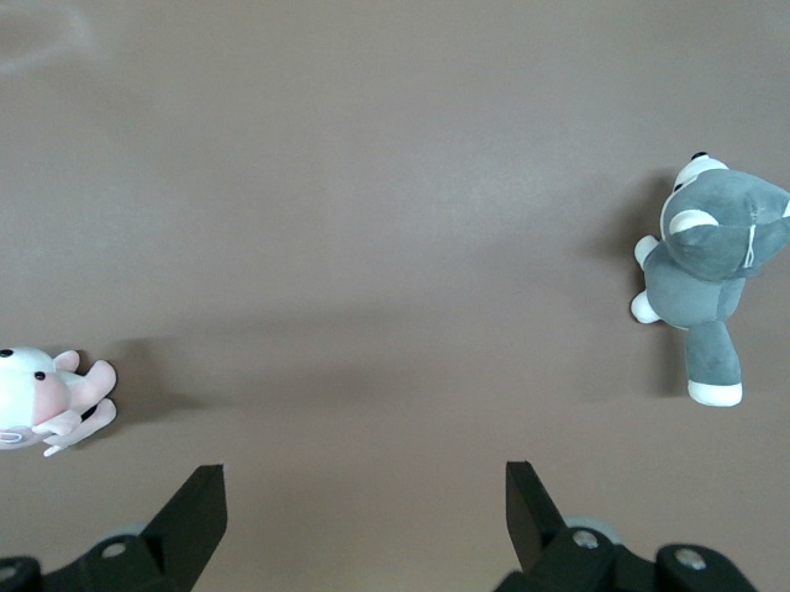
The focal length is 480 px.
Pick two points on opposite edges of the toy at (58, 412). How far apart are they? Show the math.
Real size ~ 12.9 cm
Opposite edges: (58, 357), (58, 452)
Apparent size = 452 - 357 = 95 px
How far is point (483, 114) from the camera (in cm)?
60.3
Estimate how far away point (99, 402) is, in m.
0.64
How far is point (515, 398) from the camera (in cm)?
64.2
